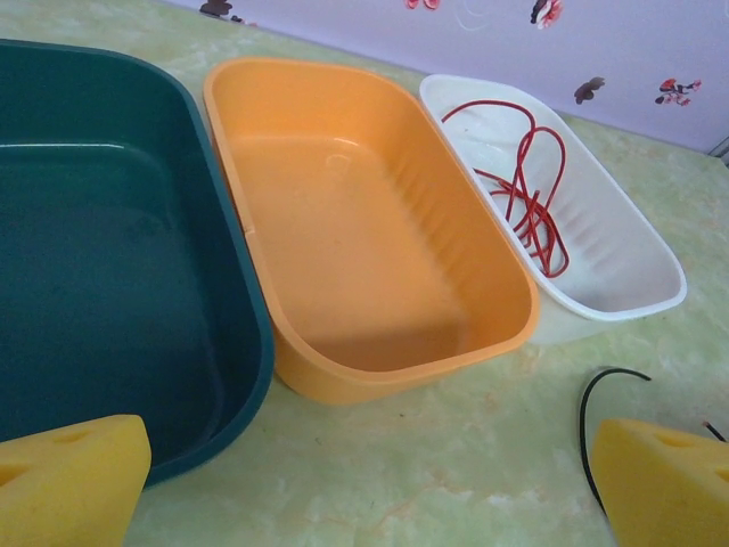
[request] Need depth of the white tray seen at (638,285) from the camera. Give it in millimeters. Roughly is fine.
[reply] The camera is 358 millimeters from the white tray seen at (638,285).
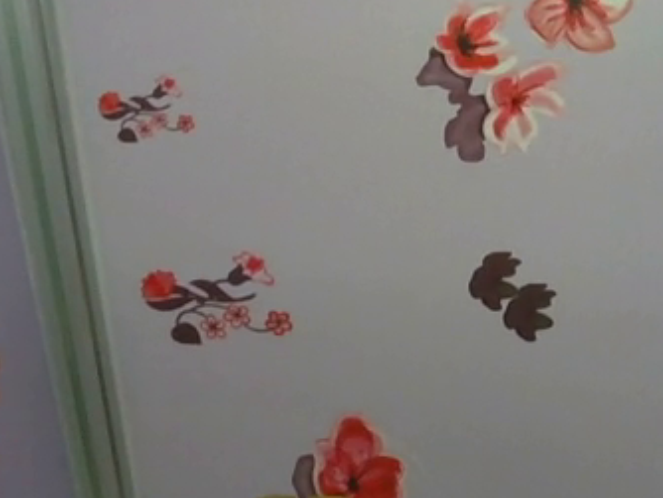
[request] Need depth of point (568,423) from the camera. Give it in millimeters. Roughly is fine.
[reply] The camera is 548 millimeters from point (568,423).
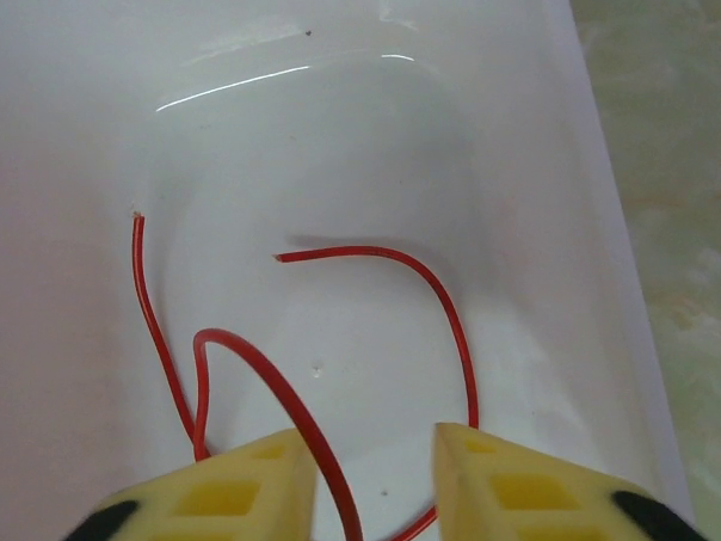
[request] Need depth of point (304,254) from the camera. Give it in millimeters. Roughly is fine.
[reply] The camera is 164 millimeters from point (304,254).
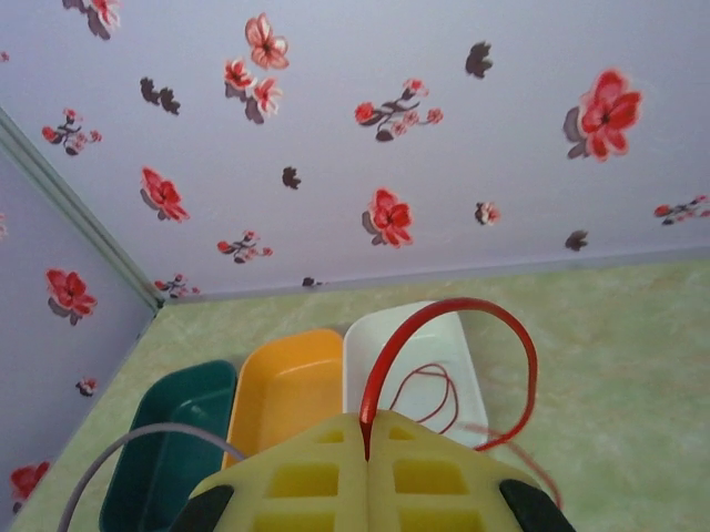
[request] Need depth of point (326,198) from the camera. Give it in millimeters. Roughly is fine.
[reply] The camera is 721 millimeters from point (326,198).
